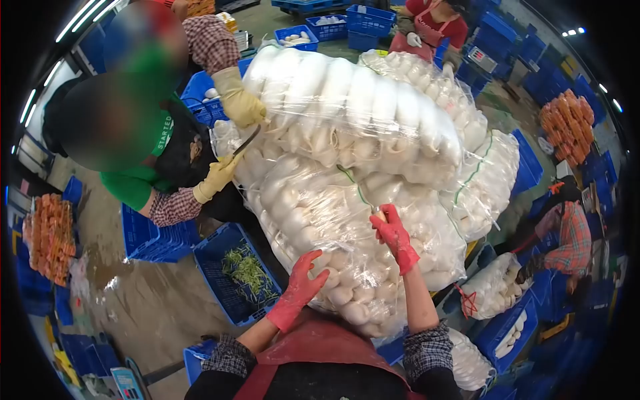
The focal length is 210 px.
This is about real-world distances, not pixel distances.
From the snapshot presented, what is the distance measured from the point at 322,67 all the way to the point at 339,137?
0.218m

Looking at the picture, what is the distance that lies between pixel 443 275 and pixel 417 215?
215 millimetres

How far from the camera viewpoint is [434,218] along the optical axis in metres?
0.613

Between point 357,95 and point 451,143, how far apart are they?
295 mm

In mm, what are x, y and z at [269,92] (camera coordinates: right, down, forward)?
(-134, -291, 470)

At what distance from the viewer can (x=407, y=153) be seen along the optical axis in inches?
20.14

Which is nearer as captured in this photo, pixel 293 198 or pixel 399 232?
pixel 399 232

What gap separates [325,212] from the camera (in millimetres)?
597

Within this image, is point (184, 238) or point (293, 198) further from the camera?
point (184, 238)

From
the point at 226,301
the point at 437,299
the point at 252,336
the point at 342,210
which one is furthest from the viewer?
the point at 437,299

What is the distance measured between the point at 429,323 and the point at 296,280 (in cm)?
32.7

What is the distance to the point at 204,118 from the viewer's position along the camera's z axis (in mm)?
1063

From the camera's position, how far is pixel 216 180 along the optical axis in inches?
19.93

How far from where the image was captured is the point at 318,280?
440 mm

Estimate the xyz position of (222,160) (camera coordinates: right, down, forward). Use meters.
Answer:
(-0.280, -0.122, 0.522)

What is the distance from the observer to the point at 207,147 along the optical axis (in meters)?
0.705

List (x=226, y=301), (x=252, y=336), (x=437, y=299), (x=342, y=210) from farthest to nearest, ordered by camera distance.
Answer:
(x=437, y=299) > (x=226, y=301) > (x=342, y=210) > (x=252, y=336)

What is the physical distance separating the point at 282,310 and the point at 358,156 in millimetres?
451

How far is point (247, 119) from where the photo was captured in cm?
44.2

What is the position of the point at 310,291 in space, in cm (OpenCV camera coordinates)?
(-2.4, 19.6, 42.3)

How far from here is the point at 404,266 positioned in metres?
0.404

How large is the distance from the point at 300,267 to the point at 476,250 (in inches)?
59.76
